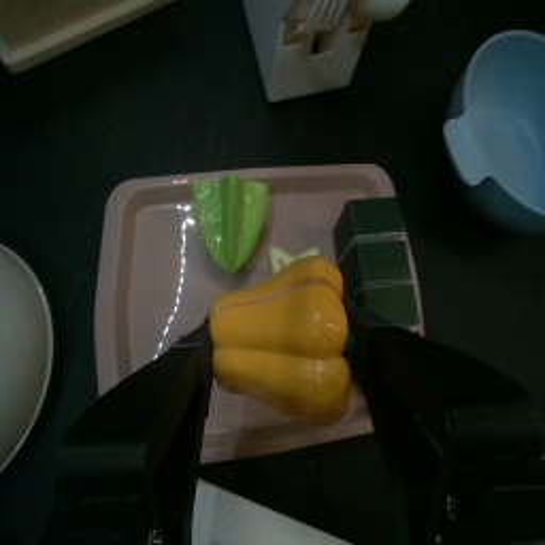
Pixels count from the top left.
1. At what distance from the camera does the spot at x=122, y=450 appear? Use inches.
approximately 2.8 inches
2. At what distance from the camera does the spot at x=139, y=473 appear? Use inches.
approximately 2.7 inches
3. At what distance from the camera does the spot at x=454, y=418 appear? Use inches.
approximately 2.9 inches
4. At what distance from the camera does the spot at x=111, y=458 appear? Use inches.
approximately 2.7 inches
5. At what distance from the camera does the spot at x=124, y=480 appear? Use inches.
approximately 2.7 inches
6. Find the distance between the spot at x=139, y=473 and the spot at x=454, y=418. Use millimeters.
approximately 68 millimeters
